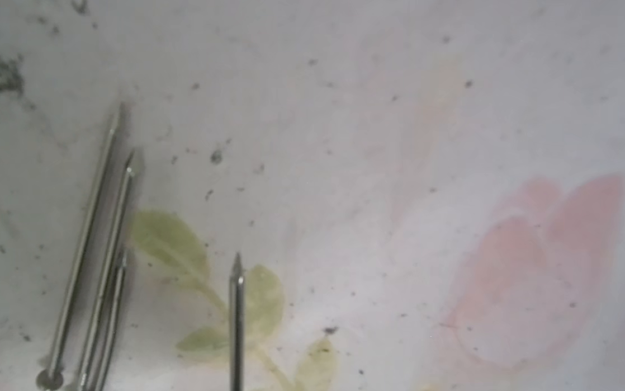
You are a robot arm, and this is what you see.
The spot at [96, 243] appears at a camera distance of 8.3 centimetres.
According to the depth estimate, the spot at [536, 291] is 13.4 centimetres from the camera.
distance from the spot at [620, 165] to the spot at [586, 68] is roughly 3.1 centimetres
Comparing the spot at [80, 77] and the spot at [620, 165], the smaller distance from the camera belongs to the spot at [80, 77].
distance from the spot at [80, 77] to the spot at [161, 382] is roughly 8.2 centimetres
